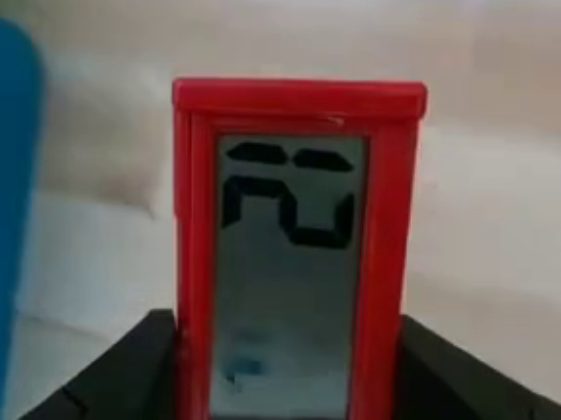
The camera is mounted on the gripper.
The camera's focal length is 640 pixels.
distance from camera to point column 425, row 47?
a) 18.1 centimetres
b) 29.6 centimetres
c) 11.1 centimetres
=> a
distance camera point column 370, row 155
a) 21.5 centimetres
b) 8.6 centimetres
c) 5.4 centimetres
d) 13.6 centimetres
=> b
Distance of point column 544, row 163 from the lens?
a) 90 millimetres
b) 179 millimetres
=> b
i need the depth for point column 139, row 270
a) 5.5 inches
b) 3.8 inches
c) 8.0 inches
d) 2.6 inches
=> c
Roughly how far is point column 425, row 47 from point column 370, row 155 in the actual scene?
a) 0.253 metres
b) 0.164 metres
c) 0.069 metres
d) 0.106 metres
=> d
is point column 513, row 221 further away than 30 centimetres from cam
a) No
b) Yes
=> a
